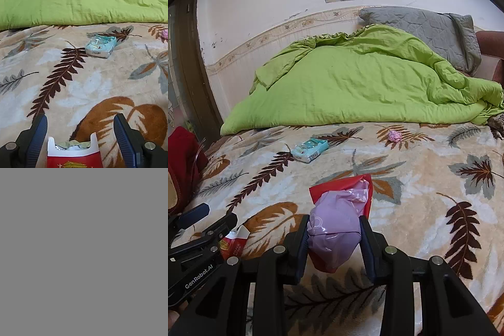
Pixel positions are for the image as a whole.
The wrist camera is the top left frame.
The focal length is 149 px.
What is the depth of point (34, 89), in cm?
24.8
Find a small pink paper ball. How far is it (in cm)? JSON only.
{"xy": [166, 34], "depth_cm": 34.9}
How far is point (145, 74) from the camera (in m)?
0.251
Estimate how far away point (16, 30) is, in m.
0.489
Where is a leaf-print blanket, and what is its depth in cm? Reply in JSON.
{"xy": [106, 82], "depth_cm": 25.1}
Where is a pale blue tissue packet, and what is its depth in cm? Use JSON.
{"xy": [101, 45], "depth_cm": 30.8}
